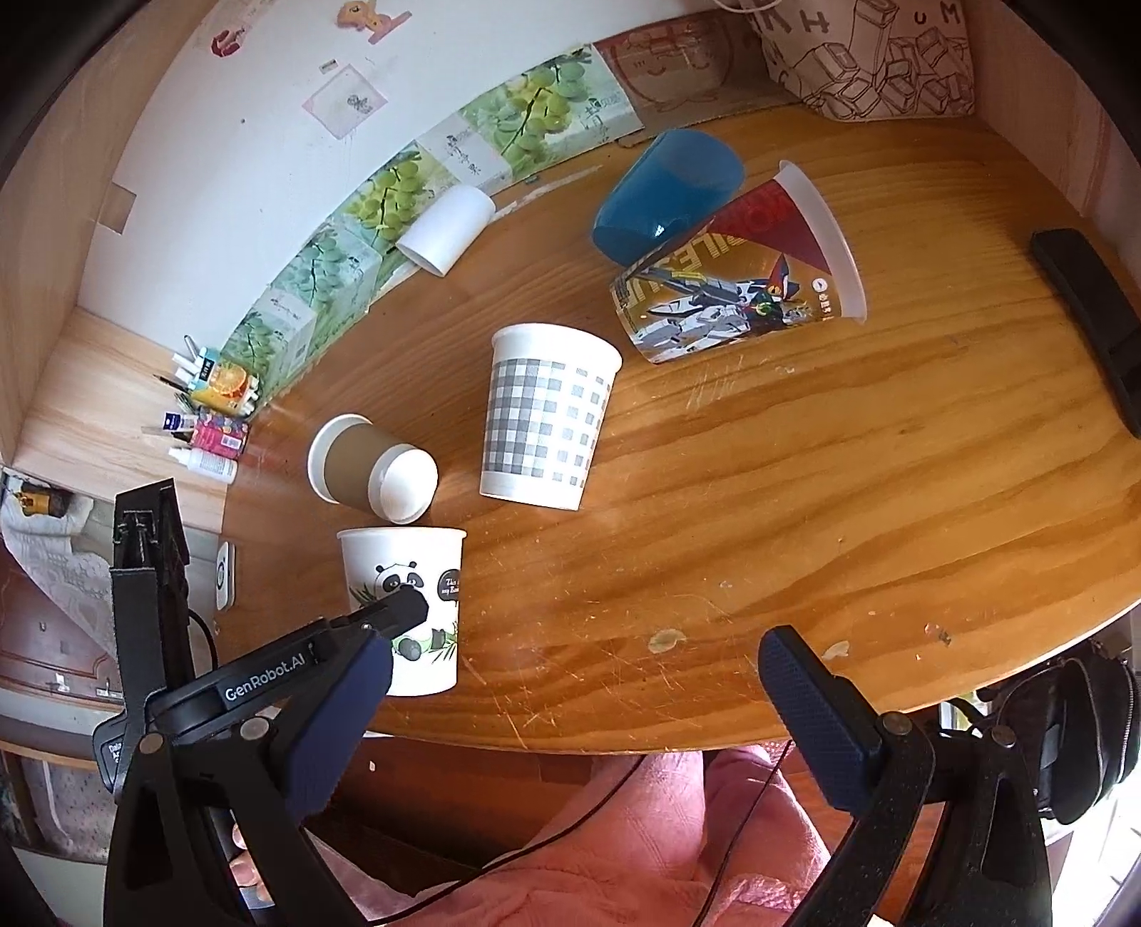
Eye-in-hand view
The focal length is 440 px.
grip width for the printed cup at 553,374 (cm) ... 6
the printed cup at 553,374 camera range (cm) ... 20
the printed cup at 553,374 real-world length (cm) ... 9
